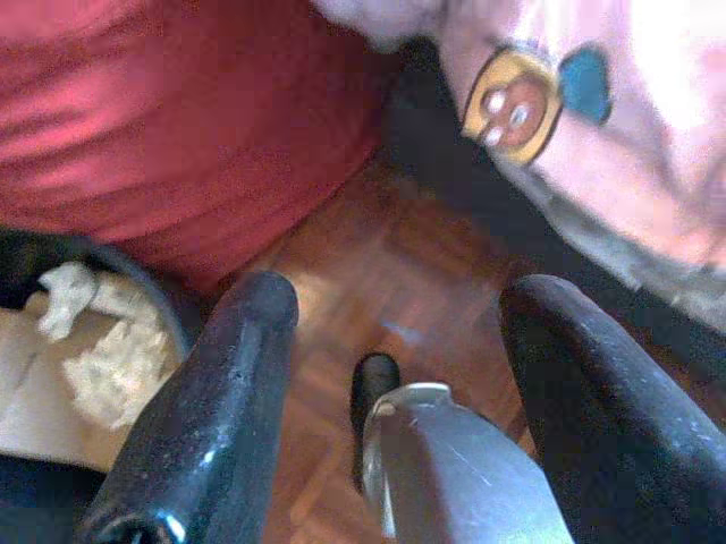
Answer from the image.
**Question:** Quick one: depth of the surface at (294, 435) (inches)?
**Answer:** It's 26.2 inches away.

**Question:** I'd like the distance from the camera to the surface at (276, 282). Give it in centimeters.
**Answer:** Its depth is about 9.3 centimeters.

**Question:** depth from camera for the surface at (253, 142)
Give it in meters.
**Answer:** I'd say 0.393 meters.

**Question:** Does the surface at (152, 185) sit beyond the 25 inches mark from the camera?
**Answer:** No

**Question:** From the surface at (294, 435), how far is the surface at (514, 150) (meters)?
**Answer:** It comes to 0.518 meters.

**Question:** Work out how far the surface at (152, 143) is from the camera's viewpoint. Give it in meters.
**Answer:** It's roughly 0.315 meters from the lens.

